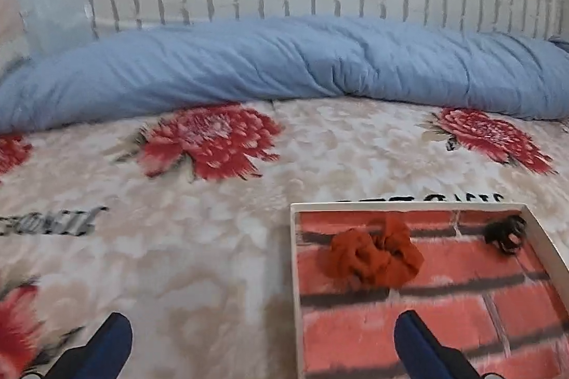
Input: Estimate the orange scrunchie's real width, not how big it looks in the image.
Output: 5.9cm or so.
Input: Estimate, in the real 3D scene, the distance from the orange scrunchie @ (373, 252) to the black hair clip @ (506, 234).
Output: Approximately 19.5cm.
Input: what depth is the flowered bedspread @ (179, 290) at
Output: Roughly 30.4cm from the viewpoint.
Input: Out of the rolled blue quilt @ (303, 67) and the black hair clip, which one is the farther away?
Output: The rolled blue quilt sits farther back.
